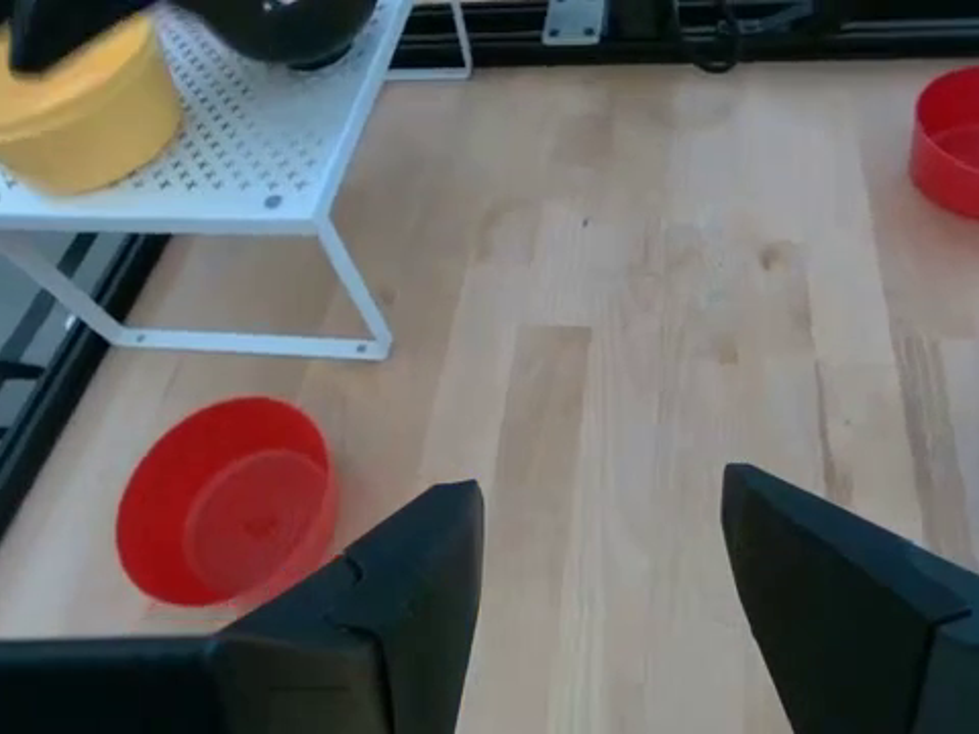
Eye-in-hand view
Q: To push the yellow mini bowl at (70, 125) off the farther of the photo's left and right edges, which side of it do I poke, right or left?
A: left
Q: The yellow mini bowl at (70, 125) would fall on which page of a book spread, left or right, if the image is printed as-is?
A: left
